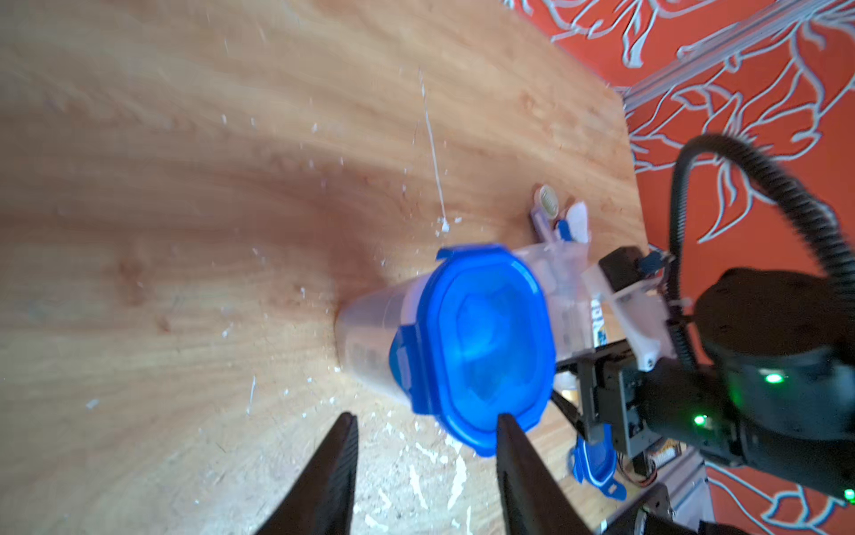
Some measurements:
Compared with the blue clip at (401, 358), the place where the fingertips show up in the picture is lower.
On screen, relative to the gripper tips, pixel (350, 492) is lower.
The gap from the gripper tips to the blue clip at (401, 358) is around 1.6 inches.
